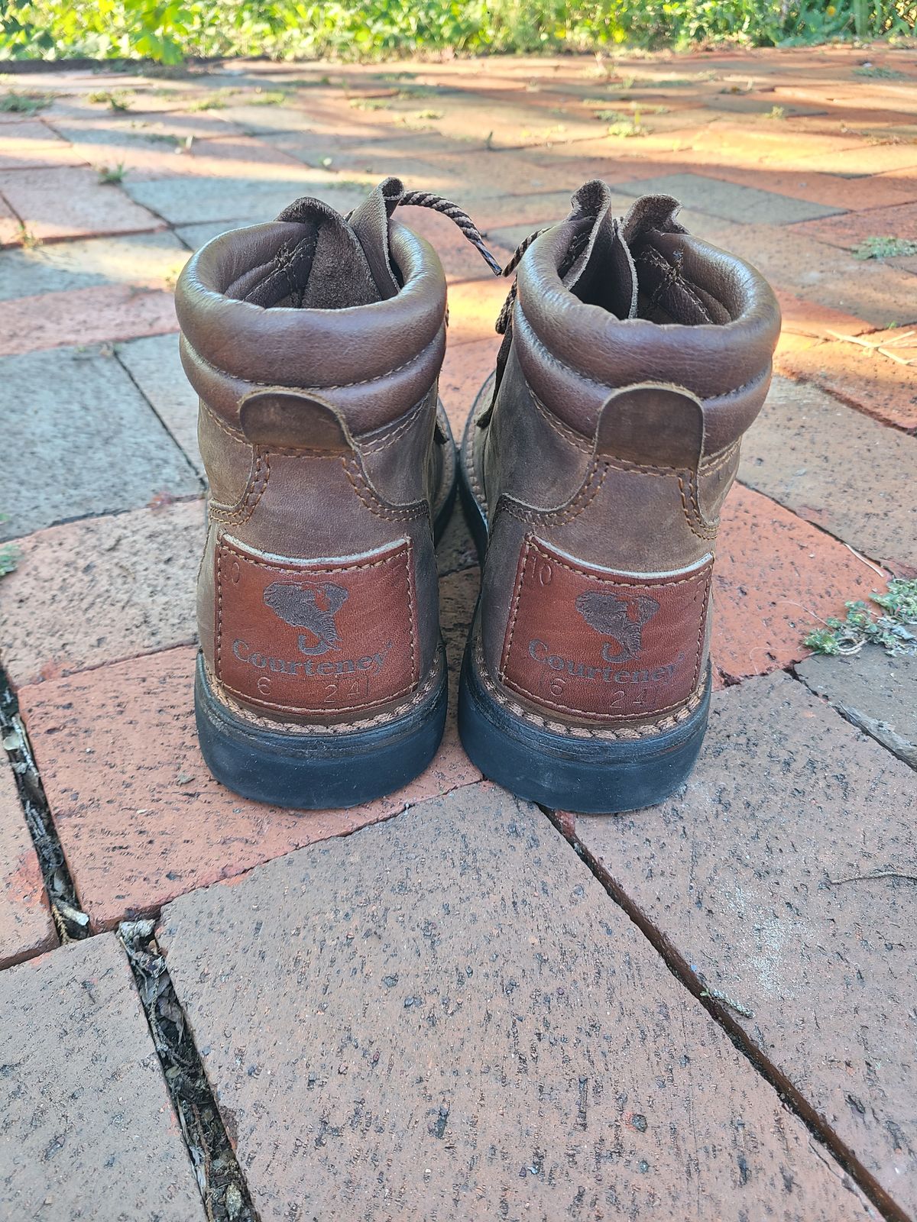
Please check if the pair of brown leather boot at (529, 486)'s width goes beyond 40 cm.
No.
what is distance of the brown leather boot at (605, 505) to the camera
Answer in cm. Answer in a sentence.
In camera coordinates, the brown leather boot at (605, 505) has a depth of 36.2 cm.
